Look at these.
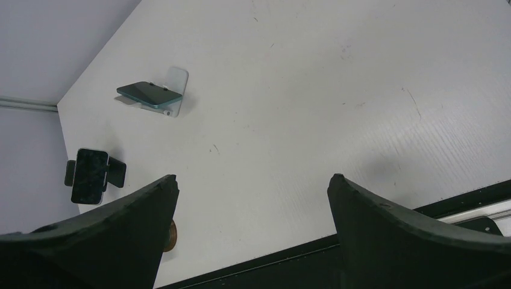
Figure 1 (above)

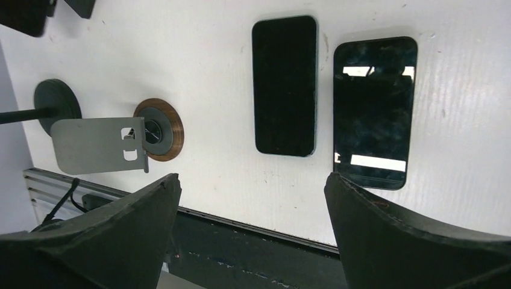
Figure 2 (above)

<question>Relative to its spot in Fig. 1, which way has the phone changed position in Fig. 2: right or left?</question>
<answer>right</answer>
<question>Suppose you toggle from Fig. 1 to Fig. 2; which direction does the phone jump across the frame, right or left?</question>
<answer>right</answer>
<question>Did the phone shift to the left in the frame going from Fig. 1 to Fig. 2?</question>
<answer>no</answer>
